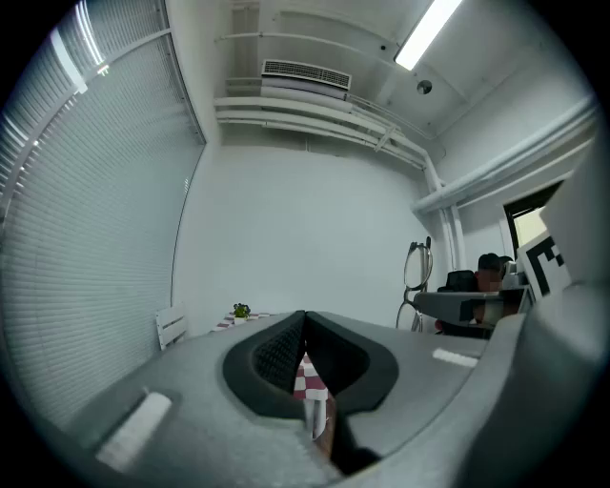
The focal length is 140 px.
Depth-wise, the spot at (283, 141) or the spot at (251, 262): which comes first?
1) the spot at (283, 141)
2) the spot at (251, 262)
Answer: 2) the spot at (251, 262)
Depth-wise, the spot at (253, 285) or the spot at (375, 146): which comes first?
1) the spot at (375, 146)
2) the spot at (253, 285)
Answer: 2) the spot at (253, 285)
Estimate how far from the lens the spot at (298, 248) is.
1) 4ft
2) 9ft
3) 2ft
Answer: 1) 4ft
